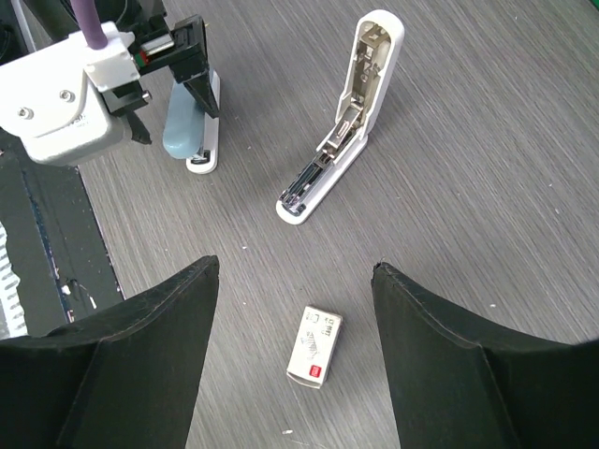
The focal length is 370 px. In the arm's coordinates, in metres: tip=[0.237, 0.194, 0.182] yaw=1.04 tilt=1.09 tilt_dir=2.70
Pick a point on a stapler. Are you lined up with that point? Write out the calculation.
Stapler: pixel (379, 30)
Where the gripper would land, going straight down: (332, 284)
Offset right in the image ≈ 0.042 m
Offset up in the image ≈ 0.149 m
Image right, in the arm's axes = (cos(yaw), sin(yaw)) = (cos(1.04), sin(1.04)) = (0.506, 0.862)
Image up, in the arm's axes = (-sin(yaw), cos(yaw)) = (-0.862, 0.506)
Move = offset right × image right + offset up × image up = 0.042 × (0.506, 0.862) + 0.149 × (-0.862, 0.506) = (-0.107, 0.112) m
Target = tip + move = (0.237, 0.194) + (-0.107, 0.112) = (0.130, 0.306) m
Distance to move = √((-0.107)² + 0.112²) = 0.155 m
Lined up (within 0.02 m)? 0.155 ≥ 0.02, so no
